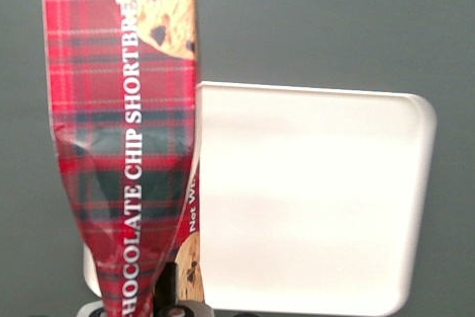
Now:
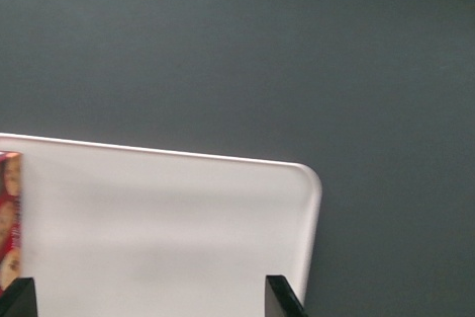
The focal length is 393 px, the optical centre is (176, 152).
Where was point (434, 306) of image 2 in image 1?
out of view
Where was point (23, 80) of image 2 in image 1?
hidden
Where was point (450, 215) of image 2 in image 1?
out of view
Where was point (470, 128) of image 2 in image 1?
out of view
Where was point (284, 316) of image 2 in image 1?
on the gripper
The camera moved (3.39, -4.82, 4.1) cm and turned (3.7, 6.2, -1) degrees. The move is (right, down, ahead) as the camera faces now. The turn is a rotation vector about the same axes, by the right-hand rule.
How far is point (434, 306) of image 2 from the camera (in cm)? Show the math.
Match in image 1: out of view, so can't triangulate
Estimated depth: about 47.3 cm
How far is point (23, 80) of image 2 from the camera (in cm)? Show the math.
Match in image 1: hidden, so can't triangulate
Estimated depth: about 39.8 cm
